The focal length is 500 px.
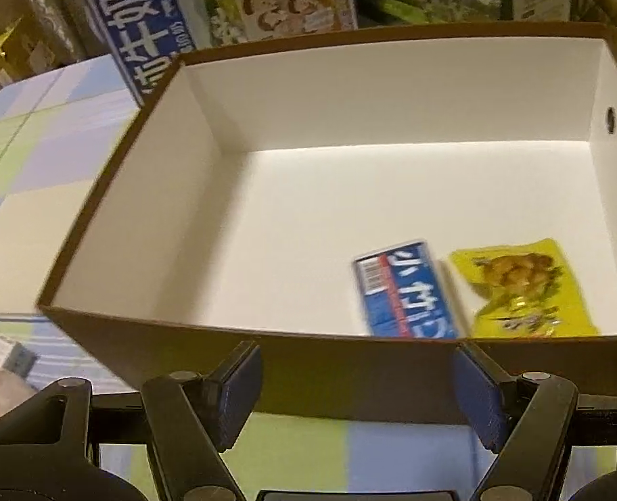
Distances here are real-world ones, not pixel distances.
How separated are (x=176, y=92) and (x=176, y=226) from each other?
0.110m

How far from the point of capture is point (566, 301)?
0.292 metres

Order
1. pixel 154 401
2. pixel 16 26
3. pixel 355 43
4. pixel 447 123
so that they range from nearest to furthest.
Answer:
pixel 154 401 → pixel 355 43 → pixel 447 123 → pixel 16 26

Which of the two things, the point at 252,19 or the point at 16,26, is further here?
the point at 16,26

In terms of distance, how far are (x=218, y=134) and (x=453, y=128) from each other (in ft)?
0.693

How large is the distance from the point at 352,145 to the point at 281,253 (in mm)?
123

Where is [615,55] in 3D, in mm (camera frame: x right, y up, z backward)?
(207, 133, -282)

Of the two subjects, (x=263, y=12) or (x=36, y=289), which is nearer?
(x=36, y=289)

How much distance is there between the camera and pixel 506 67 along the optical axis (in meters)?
0.340

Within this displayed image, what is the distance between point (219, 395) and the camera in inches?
3.92

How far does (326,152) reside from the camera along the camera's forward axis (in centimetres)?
44.4

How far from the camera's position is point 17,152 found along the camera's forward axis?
1.962ft

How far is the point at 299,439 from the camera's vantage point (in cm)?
29.8

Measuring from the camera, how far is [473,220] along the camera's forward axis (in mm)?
364

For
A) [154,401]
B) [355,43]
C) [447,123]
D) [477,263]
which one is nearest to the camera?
[154,401]

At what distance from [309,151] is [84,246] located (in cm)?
22.6

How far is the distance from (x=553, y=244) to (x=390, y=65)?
0.589 ft

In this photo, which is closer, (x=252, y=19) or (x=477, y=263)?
(x=477, y=263)

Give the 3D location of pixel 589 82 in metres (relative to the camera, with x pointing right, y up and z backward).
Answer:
(0.213, 0.129, -0.330)

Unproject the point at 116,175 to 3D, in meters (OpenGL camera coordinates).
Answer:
(-0.132, 0.050, -0.326)

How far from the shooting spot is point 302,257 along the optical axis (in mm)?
382

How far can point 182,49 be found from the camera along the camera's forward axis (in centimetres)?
51.8
